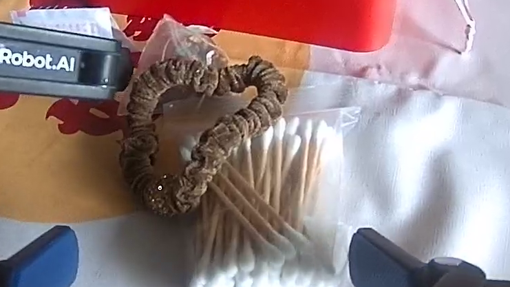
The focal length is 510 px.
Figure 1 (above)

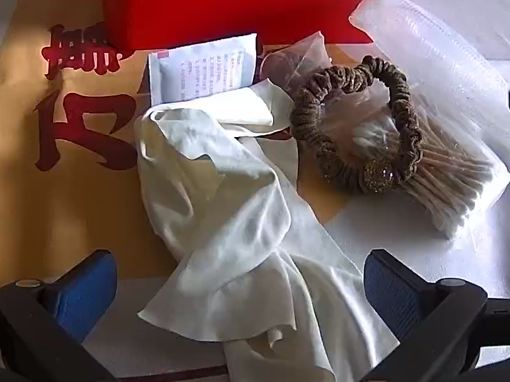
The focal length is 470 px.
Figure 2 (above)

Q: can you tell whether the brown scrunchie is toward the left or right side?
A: right
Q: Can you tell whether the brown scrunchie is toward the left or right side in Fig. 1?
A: left
